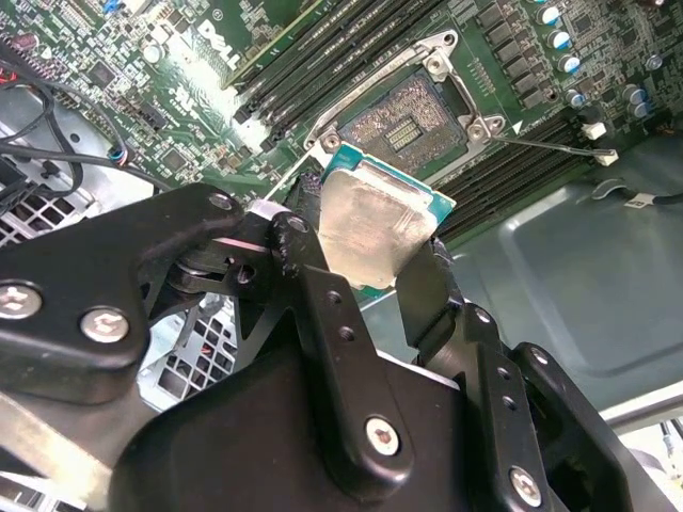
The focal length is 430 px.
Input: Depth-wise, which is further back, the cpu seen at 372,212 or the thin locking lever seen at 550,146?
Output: the thin locking lever
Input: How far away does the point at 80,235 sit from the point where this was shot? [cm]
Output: 7.3cm
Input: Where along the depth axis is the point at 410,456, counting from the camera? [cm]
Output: 6.2cm
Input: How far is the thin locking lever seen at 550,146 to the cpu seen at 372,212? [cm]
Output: 16.3cm
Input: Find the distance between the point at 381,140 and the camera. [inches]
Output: 9.8in
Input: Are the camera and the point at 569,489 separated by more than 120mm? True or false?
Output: false
